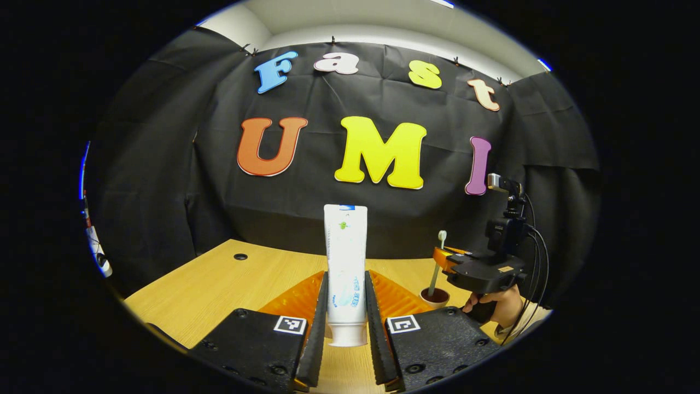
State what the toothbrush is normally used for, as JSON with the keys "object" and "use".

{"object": "toothbrush", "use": "cleaning teeth"}

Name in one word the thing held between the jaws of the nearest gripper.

Toothpaste

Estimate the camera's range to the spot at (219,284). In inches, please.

12.3

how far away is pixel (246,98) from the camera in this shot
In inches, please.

21.7

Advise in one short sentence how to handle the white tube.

Grip it gently so that its contents aren't squeezed out.

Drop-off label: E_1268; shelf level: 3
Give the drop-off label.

E_1268

